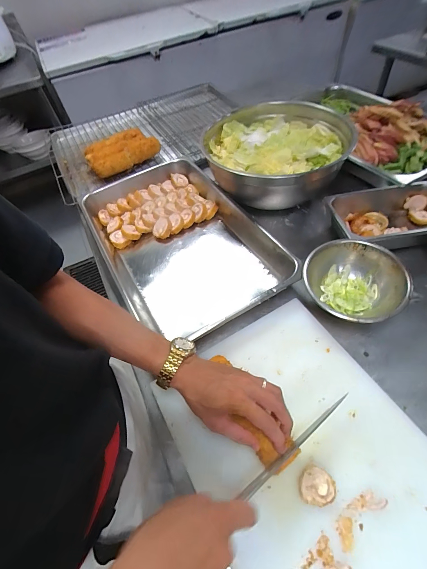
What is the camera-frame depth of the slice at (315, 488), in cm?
36.7
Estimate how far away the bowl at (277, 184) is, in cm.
72.1
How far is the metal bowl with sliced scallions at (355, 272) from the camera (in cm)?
52.1
